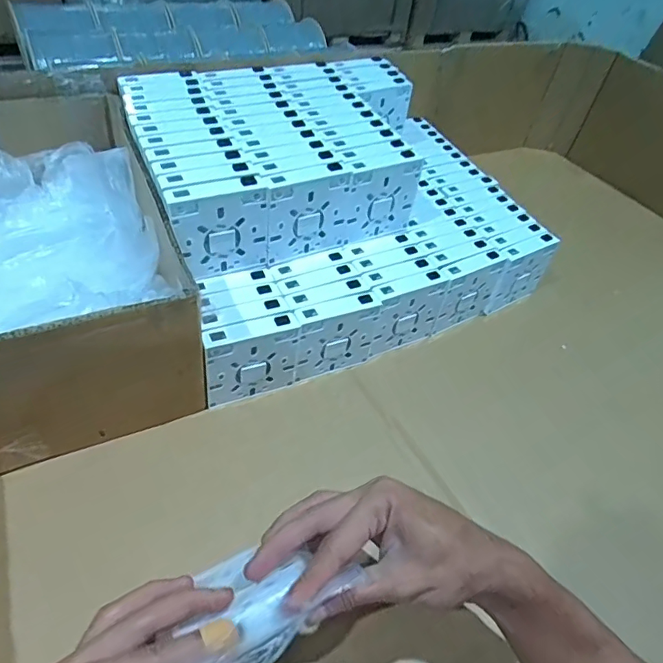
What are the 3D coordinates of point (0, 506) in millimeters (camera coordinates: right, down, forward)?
(-258, 136, 395)

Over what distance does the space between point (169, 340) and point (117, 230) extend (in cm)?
15.2

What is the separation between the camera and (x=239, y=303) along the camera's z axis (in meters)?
0.460

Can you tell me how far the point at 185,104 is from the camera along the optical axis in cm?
51.4

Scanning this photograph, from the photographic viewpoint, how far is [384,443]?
47.8 cm

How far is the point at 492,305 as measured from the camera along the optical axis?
615 millimetres

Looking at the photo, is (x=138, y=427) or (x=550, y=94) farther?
(x=550, y=94)

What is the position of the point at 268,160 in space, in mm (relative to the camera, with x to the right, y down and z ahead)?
(-58, -157, 467)

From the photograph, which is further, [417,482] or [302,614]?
[417,482]

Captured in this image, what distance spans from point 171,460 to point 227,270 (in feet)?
0.596

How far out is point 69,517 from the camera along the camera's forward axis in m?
0.406

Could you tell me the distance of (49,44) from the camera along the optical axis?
1998 mm

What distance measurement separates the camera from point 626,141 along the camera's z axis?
895 millimetres

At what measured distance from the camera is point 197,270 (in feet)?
1.524

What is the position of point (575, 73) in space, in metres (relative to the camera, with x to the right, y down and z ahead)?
(0.395, -0.417, 0.822)

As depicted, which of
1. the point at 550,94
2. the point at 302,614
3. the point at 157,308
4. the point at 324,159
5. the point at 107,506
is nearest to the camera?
the point at 302,614

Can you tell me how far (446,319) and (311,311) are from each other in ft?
0.619

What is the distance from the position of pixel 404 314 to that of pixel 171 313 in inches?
9.90

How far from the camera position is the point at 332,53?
2.469 m

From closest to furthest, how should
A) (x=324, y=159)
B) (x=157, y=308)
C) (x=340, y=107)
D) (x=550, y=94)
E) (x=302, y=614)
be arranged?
(x=302, y=614), (x=157, y=308), (x=324, y=159), (x=340, y=107), (x=550, y=94)

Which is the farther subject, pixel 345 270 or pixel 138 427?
pixel 345 270

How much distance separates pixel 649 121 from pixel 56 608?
0.998 metres

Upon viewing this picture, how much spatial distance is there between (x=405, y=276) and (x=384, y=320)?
0.050 m
